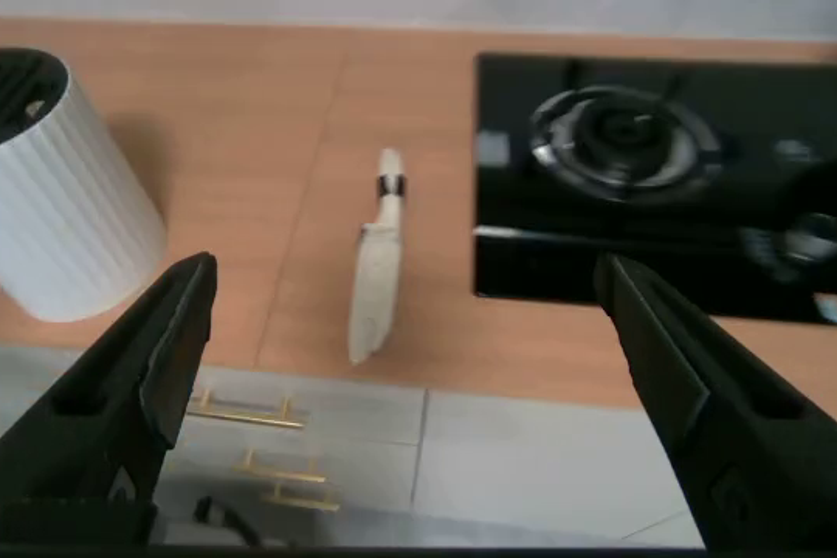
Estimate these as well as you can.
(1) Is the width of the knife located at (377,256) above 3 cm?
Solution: yes
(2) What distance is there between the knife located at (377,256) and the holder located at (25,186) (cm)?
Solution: approx. 28.6 cm
